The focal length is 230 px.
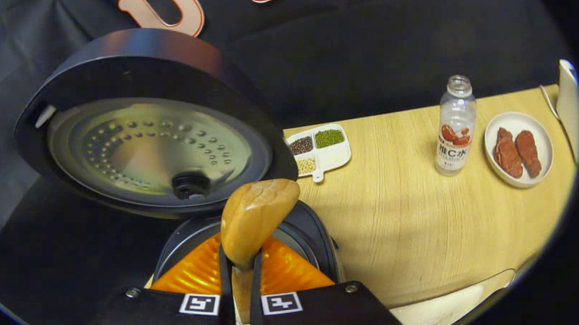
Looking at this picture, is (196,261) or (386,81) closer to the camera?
(196,261)

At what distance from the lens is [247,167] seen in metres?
0.189

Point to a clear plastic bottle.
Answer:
(455, 127)

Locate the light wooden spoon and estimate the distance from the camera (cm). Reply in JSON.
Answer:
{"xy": [255, 216], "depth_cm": 10.0}

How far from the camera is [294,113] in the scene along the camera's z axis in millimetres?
638

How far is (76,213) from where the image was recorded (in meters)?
0.611

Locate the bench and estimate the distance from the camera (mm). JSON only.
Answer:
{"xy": [400, 225], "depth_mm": 335}

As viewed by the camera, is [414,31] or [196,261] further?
[414,31]

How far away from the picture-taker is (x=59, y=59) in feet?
1.350

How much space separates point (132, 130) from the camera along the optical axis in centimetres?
12.0

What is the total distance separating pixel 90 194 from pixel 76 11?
2.574ft

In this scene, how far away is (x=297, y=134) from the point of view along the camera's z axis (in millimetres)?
626

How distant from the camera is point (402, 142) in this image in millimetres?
467

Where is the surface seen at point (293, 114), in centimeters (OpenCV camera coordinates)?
(1.3, -15.5, 64.2)

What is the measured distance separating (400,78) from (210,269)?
0.565 meters

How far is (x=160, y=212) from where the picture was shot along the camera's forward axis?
0.751 ft

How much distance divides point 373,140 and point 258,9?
42.9 centimetres

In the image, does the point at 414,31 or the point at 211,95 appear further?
the point at 414,31

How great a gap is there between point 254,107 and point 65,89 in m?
0.095

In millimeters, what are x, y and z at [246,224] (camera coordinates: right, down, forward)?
(-18, 33, 100)
